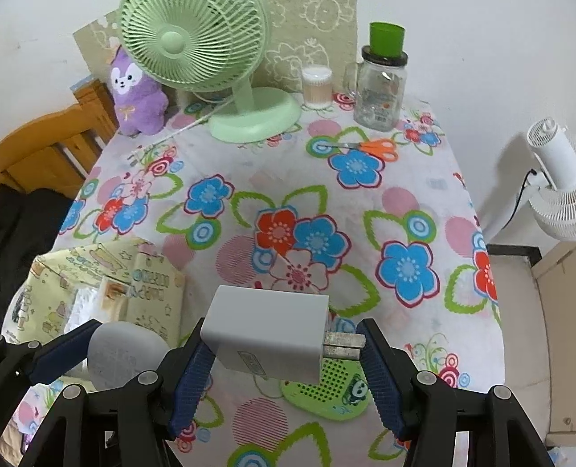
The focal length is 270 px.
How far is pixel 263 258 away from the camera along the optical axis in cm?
32.3

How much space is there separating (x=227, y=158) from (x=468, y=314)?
1.348 feet

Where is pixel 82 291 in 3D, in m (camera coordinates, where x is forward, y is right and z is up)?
(0.284, -0.275, -0.071)

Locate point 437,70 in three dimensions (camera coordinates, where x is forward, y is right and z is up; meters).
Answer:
(0.437, 0.309, 0.347)

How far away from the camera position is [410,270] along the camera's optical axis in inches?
11.71

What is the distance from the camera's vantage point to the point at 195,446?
0.209m

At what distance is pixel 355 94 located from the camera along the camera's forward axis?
416 mm

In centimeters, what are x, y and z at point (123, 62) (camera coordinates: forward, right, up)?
(39.8, -32.7, 35.2)

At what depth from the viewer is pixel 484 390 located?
208 mm

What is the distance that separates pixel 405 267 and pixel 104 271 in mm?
356

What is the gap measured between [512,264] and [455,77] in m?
1.049

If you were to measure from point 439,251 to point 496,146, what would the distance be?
20.55 inches

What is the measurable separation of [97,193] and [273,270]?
387 mm

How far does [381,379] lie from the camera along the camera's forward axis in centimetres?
7.9

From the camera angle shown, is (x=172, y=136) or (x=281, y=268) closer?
(x=281, y=268)

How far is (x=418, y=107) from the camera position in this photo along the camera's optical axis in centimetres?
47.7

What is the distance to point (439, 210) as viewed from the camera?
33.9cm

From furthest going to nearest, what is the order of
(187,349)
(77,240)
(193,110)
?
(193,110) > (77,240) > (187,349)

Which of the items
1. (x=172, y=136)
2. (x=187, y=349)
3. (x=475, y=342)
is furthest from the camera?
(x=172, y=136)

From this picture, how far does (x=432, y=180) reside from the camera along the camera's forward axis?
0.369 metres

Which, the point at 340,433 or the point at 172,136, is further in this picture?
the point at 172,136

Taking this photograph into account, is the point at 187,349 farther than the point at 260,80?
No

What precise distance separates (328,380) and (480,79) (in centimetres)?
64.6
